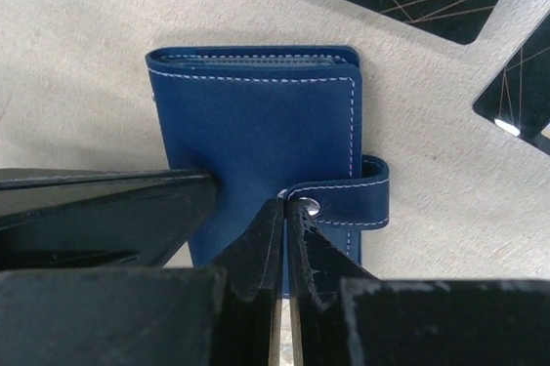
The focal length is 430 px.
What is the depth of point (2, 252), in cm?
11.3
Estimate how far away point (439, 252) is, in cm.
17.1
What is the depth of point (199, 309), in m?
0.032
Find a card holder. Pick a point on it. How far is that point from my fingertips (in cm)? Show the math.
Where the fingertips would meet: pixel (286, 212), depth ≈ 14.8 cm
Card holder: pixel (259, 104), depth ≈ 14.4 cm
Forward = object depth - fingertip depth = 14.4 - 14.8 = -0.4 cm
Right of the fingertips ≈ -0.9 cm
Down from the fingertips ≈ -3.7 cm
Total distance = √(forward² + right² + down²) = √((-0.4)² + (-0.9)² + (-3.7)²) = 3.8 cm
